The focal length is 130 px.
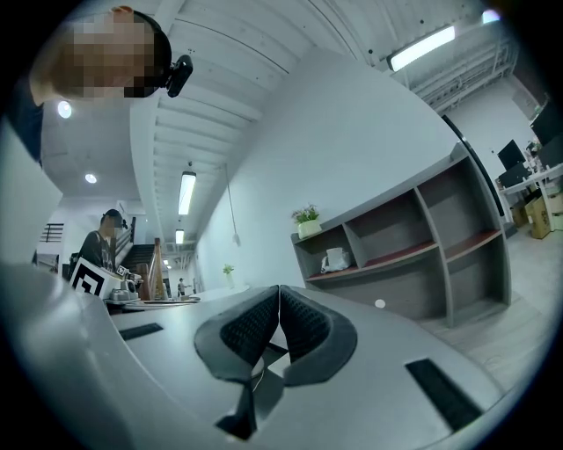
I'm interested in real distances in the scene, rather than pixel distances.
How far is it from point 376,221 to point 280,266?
0.758m

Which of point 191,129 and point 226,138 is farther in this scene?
point 226,138

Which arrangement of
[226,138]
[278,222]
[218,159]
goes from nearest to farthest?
[278,222] → [226,138] → [218,159]

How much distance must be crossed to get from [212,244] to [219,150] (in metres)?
1.777

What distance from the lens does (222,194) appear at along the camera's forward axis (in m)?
2.081

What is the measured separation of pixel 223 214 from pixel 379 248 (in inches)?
81.18

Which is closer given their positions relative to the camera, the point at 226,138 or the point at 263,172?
the point at 263,172

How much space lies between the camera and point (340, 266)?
1.908ft

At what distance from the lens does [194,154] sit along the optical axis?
1.656 m

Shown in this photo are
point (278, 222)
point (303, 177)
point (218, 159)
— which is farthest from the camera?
point (218, 159)

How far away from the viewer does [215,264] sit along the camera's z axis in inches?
93.45

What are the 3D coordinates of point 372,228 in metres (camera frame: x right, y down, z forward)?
(0.425, 0.028, 0.554)

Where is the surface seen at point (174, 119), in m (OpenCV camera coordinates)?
(-1.280, -1.232, 1.082)

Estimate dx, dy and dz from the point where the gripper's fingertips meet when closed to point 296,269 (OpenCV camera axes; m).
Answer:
(0.113, 0.275, 0.797)

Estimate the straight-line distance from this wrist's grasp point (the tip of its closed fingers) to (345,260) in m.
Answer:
0.576

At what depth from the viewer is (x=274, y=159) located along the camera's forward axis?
1.103m

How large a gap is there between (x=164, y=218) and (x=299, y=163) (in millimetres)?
3730

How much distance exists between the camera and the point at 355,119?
578 mm

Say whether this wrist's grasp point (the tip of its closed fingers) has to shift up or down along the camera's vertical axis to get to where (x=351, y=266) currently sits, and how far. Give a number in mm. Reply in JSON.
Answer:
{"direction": "down", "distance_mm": 158}

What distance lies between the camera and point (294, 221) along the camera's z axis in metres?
0.930

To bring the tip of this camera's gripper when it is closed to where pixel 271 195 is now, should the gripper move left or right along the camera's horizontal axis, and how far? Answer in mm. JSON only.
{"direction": "left", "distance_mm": 83}

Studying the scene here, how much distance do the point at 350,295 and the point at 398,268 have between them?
285mm

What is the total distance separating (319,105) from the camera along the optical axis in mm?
741

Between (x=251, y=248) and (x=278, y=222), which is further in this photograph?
(x=251, y=248)

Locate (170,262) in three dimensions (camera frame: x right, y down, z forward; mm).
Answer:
(-4041, 1430, 3881)

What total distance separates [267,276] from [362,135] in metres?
1.242

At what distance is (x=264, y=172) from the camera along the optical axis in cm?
120.9
